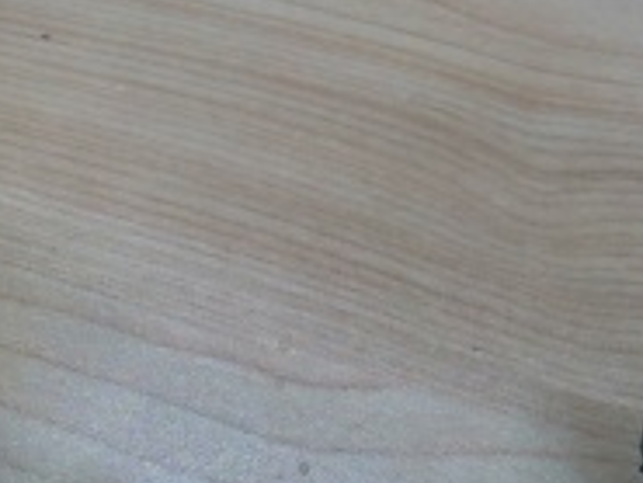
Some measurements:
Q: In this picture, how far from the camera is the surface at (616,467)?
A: 4.3 inches
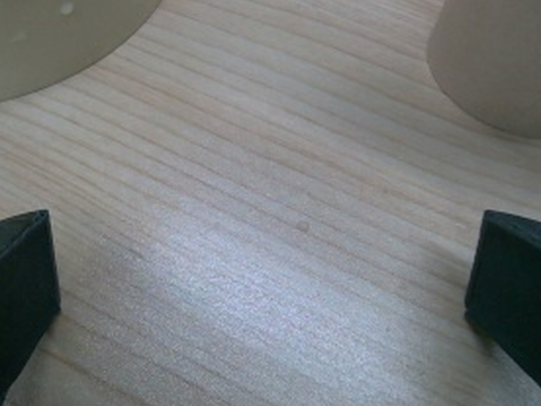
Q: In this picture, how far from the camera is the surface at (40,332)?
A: 2.9 inches
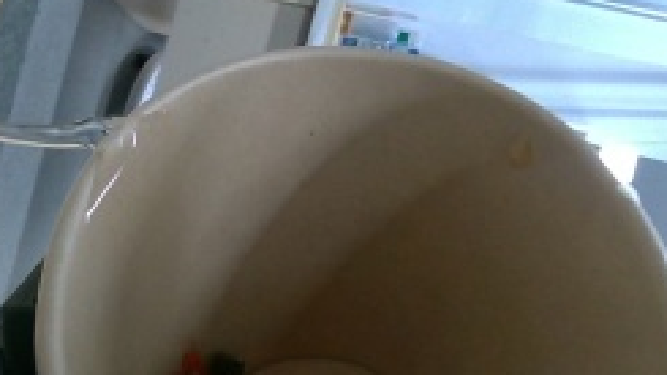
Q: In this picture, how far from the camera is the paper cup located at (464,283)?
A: 4.3 inches
